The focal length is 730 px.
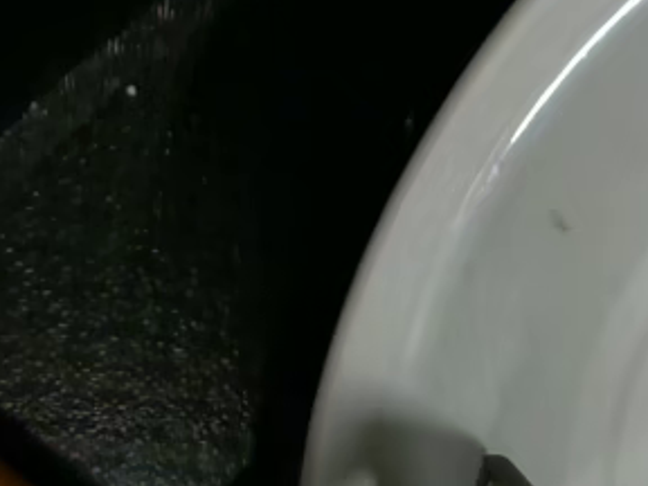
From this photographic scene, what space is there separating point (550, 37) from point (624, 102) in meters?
0.012

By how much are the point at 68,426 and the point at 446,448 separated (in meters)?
0.048

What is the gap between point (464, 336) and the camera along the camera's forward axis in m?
0.090

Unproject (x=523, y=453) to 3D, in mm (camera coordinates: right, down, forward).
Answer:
(27, 28, 96)

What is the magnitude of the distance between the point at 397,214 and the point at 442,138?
0.010m

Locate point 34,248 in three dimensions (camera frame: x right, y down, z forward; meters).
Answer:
(-0.034, 0.001, 0.088)

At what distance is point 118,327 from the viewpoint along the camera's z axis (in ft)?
0.301

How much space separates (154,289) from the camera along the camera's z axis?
0.296 feet

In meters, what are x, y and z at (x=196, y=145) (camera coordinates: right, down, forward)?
(-0.014, -0.011, 0.085)

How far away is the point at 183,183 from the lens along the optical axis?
0.087 m

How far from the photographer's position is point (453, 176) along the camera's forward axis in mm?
84

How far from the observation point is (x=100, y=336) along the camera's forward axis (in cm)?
9.2

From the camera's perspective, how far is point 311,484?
95 millimetres

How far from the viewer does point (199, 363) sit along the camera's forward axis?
9.3cm

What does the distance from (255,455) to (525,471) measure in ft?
0.120

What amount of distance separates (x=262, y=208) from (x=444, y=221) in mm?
22

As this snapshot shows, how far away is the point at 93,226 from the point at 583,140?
2.30 inches

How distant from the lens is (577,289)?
9.0 centimetres
